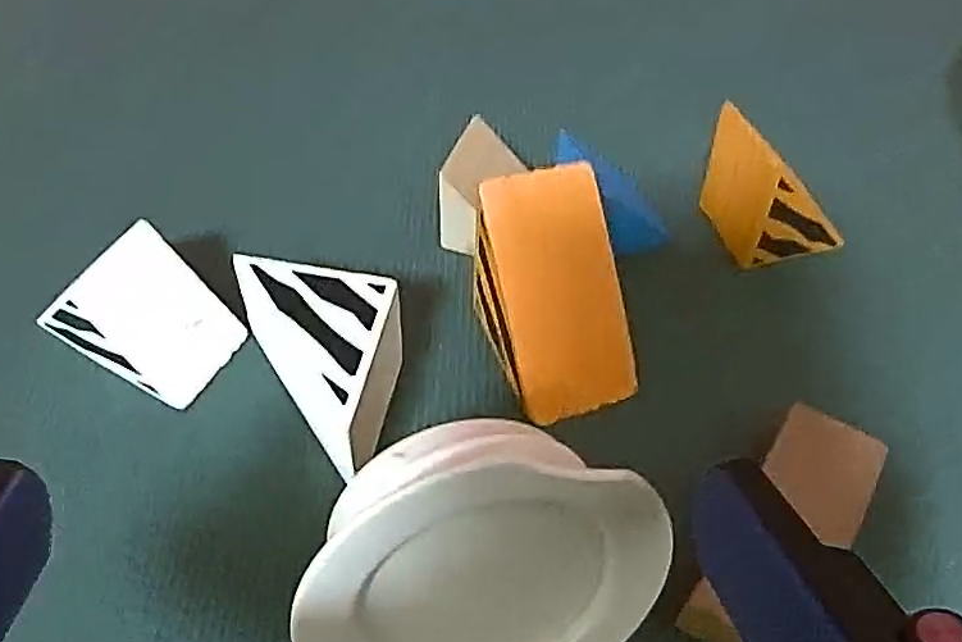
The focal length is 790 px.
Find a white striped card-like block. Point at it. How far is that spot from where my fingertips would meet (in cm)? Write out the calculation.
Where the fingertips would meet: at (372, 439), depth ≈ 13.1 cm
White striped card-like block: at (142, 315), depth ≈ 19.0 cm
Forward = object depth - fingertip depth = 19.0 - 13.1 = 5.9 cm
Right of the fingertips ≈ -5.7 cm
Down from the fingertips ≈ -1.4 cm
Distance = √(forward² + right² + down²) = √(5.9² + (-5.7)² + (-1.4)²) = 8.3 cm
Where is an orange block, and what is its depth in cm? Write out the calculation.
Position in the image: (559, 291)
Edge pixels: (525, 172), (578, 416)
Size in pixels = √((578 - 525)² + (416 - 172)²) = 250 px
Physical size ≈ 6.0 cm
Distance from the camera = focal length · physical size / size in pixels = 790 · 6.0 / 250 = 19.0 cm
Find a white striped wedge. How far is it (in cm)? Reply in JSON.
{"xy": [326, 346], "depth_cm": 16.6}
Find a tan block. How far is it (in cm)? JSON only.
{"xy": [819, 482], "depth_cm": 14.8}
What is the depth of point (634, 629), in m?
0.128
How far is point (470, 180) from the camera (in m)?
0.217
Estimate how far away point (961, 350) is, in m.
0.181
